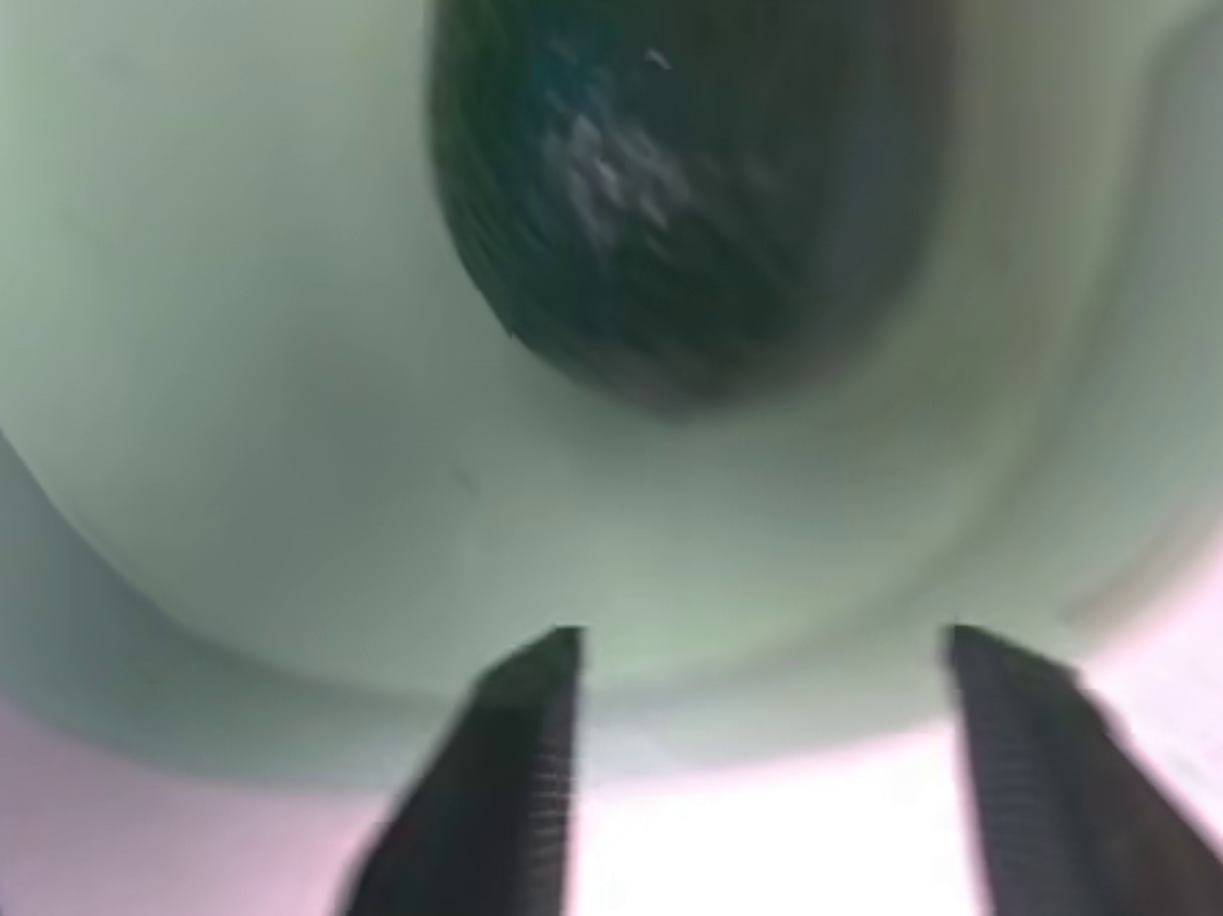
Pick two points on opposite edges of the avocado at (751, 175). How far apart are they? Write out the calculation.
Real span ≈ 6.4 cm
Endpoints: (435, 175), (933, 175)
Span in the image = 933 − 435 = 498 px
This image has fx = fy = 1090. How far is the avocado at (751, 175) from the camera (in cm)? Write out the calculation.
Depth = focal length × real span / span in the image = 1090 × 6.4 / 498 = 14.0 cm
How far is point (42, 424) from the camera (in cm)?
14.8
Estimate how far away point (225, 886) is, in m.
0.167
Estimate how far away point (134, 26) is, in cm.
13.5
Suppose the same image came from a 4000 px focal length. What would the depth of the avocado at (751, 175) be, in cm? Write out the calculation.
Depth = focal length × real span / span in the image = 4000 × 6.4 / 498 = 51.4 cm
